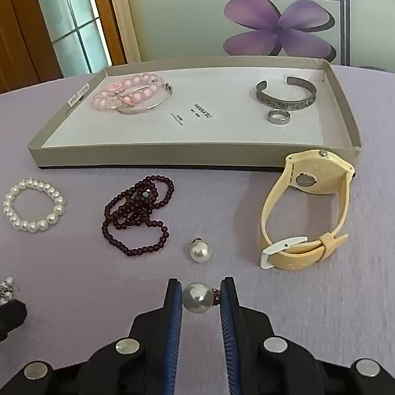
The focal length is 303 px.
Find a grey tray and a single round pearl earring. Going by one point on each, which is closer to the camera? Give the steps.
Grey tray: pixel (152, 155), depth ≈ 23.7 cm
Single round pearl earring: pixel (197, 297), depth ≈ 12.3 cm
Depths: 12.3 < 23.7
Closer: single round pearl earring
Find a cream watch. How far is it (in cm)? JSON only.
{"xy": [305, 207], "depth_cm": 20.2}
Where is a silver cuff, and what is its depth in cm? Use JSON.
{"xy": [282, 97], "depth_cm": 30.4}
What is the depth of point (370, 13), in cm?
51.9
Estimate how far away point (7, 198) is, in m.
0.24
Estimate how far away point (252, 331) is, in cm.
8.8
